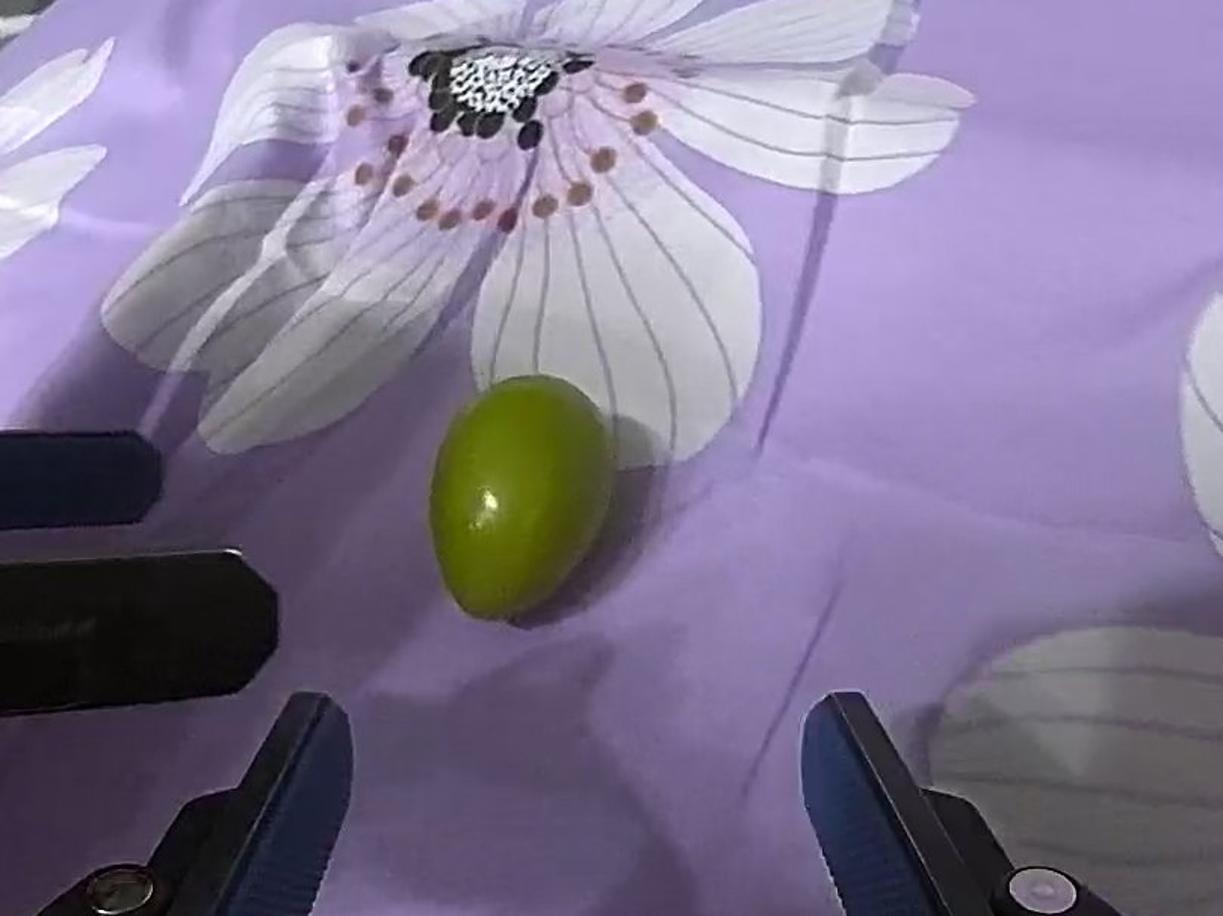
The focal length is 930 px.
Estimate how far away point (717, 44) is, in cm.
26.5
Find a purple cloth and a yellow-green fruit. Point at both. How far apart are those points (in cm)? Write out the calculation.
Purple cloth: pixel (1054, 179), depth ≈ 18.0 cm
Yellow-green fruit: pixel (525, 458), depth ≈ 16.2 cm
Offset in the image plane ≈ 13.1 cm
Depth offset = 18.0 − 16.2 = 1.8 cm
Distance = √(offset in the image plane² + depth offset²) = √(13.1² + 1.8²) = 13.2 cm
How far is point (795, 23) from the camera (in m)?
0.269
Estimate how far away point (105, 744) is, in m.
0.175
